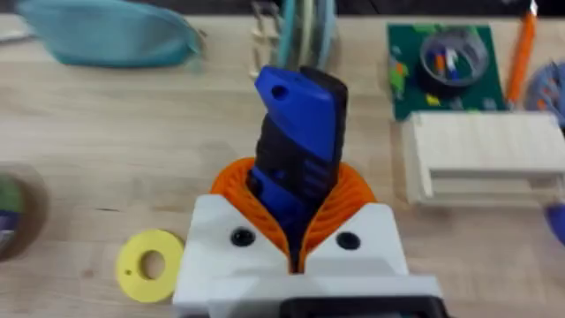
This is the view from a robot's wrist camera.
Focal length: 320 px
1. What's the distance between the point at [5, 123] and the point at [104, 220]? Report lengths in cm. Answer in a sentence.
I get 23.8 cm.
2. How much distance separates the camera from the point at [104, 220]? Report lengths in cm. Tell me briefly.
Looks like 45.5 cm.
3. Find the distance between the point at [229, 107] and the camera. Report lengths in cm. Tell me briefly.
51.3 cm or so.
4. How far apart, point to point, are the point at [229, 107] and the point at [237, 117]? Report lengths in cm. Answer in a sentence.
My estimate is 2.2 cm.
